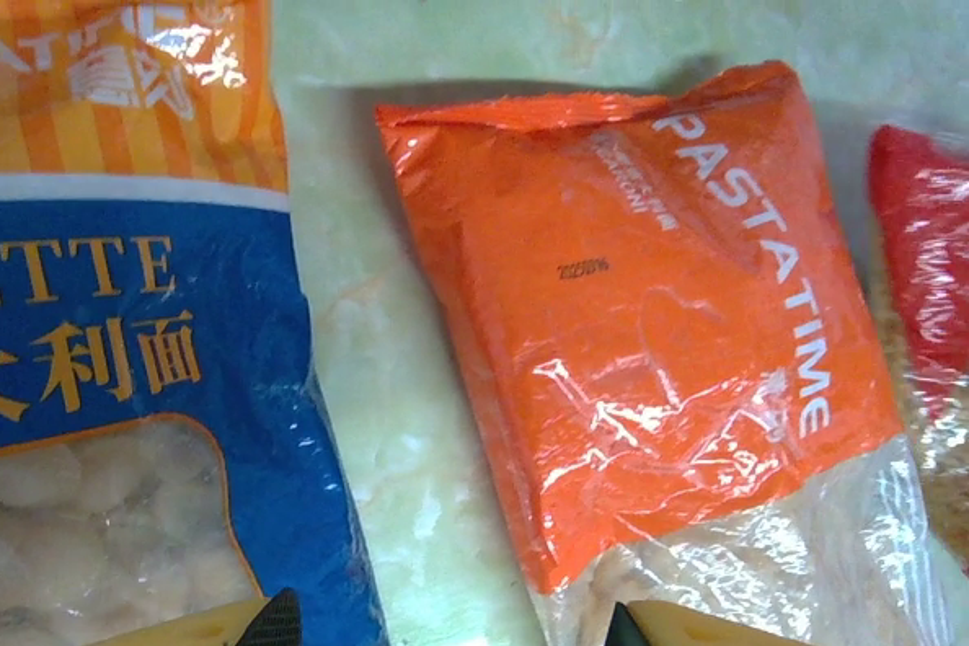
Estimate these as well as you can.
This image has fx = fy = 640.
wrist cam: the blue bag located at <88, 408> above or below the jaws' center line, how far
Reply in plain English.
According to the wrist camera, the blue bag located at <88, 408> sits relative to the claw's center line at 1.0 cm up.
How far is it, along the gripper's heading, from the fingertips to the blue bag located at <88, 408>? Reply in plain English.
Along the gripper's pointing direction, the blue bag located at <88, 408> lies ahead of the fingertips by 3.5 cm.
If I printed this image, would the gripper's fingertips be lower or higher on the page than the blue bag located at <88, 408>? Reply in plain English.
The gripper's fingertips are lower in the image.
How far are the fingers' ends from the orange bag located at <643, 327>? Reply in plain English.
The Euclidean distance from the gripper fingertips to the orange bag located at <643, 327> is 12.2 cm.
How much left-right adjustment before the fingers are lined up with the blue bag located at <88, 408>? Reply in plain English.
The off-center distance of the blue bag located at <88, 408> from the gripper centerline is 7.1 cm left.
